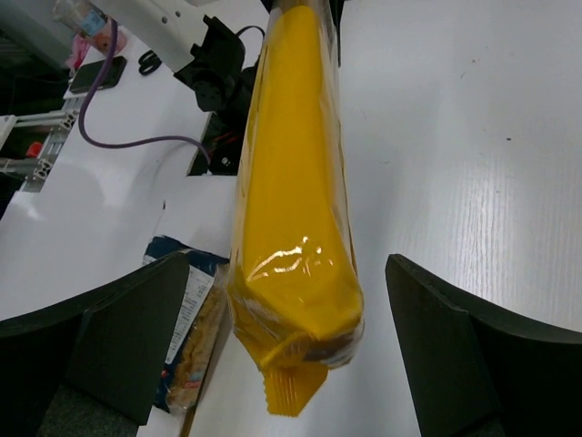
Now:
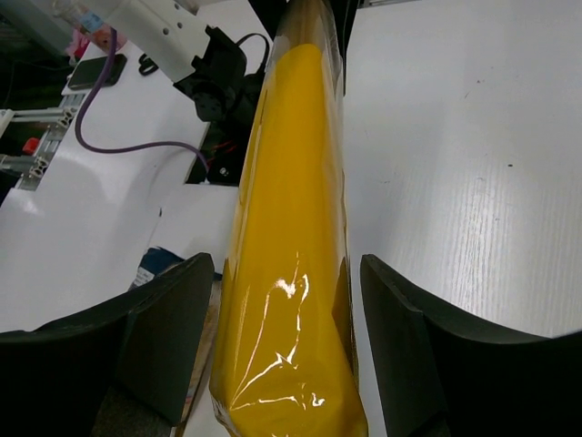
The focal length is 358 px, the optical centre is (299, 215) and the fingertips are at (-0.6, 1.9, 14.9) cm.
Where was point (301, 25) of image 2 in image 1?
out of view
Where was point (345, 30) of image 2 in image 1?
[337, 6]
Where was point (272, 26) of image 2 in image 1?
[268, 2]
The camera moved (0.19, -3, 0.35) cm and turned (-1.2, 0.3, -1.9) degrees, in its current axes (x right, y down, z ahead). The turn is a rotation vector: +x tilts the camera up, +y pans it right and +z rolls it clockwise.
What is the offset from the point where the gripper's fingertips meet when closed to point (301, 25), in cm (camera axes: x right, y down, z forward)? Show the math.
In image 1: out of view, so can't triangulate
Estimated depth ≈ 16.9 cm
Right of the camera = (x - centre x) × depth / focal length = (301 - 299) × 16.9 / 358 = 0.1 cm
Down from the camera = (y - centre y) × depth / focal length = (25 - 215) × 16.9 / 358 = -9.0 cm
Offset = (right, down, depth) - fingertips = (0.1, -9.0, 16.9) - (-0.6, 1.9, 14.9) = (0.7, -10.9, 2.0) cm
Is that point where the fingertips would close? no
